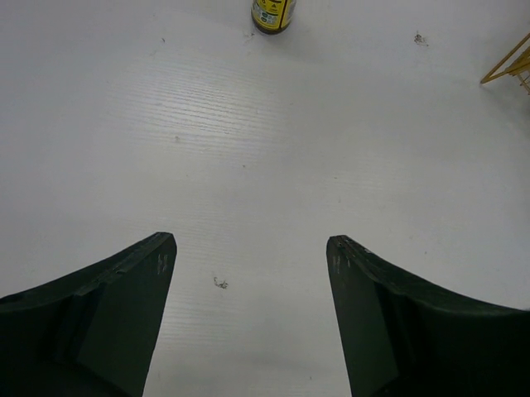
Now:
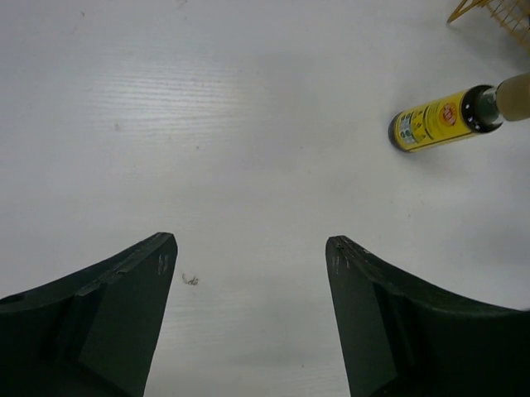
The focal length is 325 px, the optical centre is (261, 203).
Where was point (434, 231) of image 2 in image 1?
[447, 270]
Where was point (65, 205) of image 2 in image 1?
[122, 201]
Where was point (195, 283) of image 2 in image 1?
[225, 286]
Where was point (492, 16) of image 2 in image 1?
[521, 84]
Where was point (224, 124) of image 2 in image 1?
[270, 148]
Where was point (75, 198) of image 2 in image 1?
[132, 196]
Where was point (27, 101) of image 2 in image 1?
[105, 107]
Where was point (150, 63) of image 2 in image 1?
[213, 87]
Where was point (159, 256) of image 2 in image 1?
on the gripper
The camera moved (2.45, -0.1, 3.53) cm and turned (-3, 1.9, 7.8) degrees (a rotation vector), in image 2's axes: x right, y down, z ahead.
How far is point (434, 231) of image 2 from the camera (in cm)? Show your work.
Same point in image 1: (447, 270)
Lens distortion: small
Without the rotation = (447, 270) rotated by (3, -1.9, -7.8) degrees = (438, 227)
Parallax in x = 438 - 434 = 4 px, too small to triangulate
Depth by eye: about 34.5 cm
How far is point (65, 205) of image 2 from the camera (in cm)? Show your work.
Same point in image 1: (122, 201)
Lens distortion: small
Without the rotation = (122, 201) rotated by (3, -1.9, -7.8) degrees = (109, 204)
Parallax in x = 109 - 65 = 44 px
Pixels from centre = 109 - 261 = -152 px
Depth = (focal length * move right - pixels from centre * move ahead) / parallax = (325 * 2.45 - (-152) * 3.53) / 44 = (796.25 - (-536.56)) / 44 = 1332.81 / 44 = 30.3 cm
